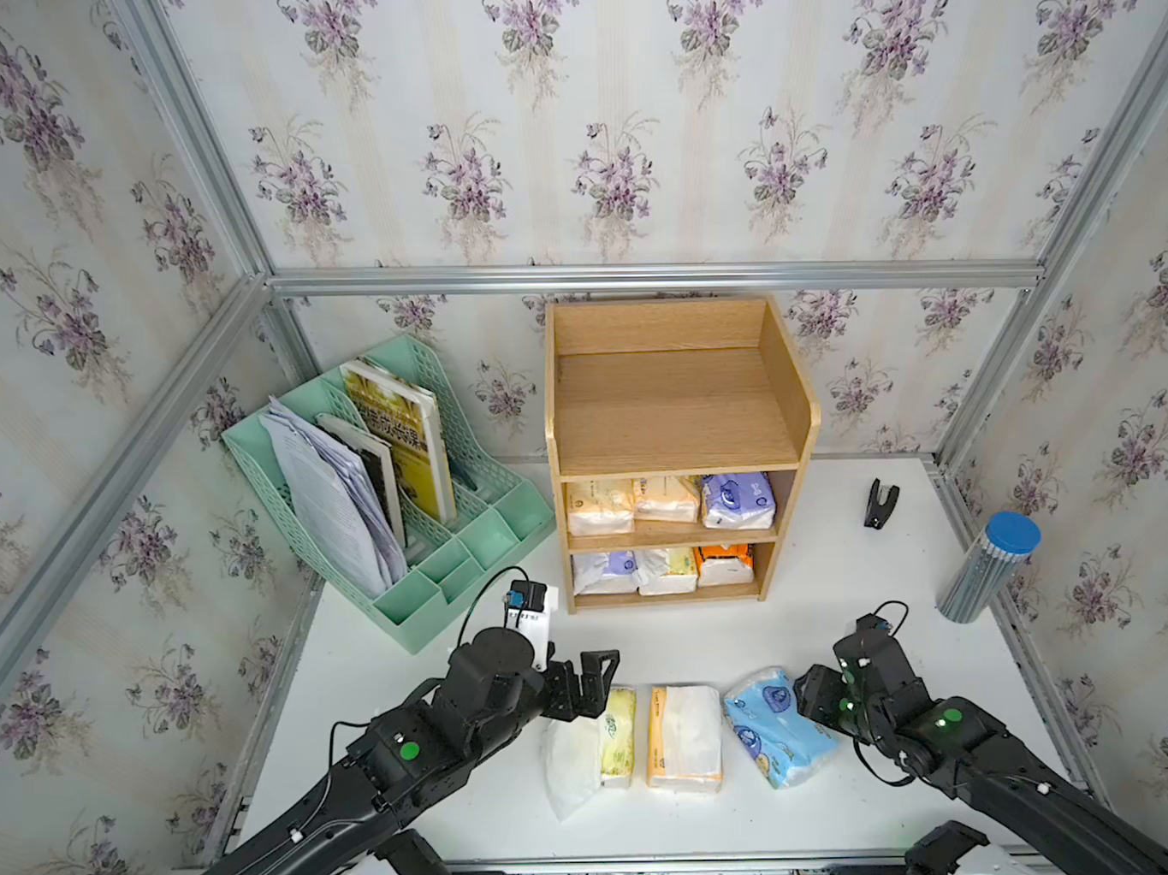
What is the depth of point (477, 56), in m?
0.77
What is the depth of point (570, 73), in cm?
78.9
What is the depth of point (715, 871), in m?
0.78
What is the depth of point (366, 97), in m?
0.80
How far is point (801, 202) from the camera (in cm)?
90.7
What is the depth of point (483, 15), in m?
0.74
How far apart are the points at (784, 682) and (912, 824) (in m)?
0.23
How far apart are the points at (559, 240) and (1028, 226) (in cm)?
70.3
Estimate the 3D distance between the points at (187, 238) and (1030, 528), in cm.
119.4
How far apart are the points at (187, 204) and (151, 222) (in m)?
0.08
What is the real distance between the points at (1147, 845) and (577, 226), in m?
0.95
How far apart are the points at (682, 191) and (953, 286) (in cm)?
47.0
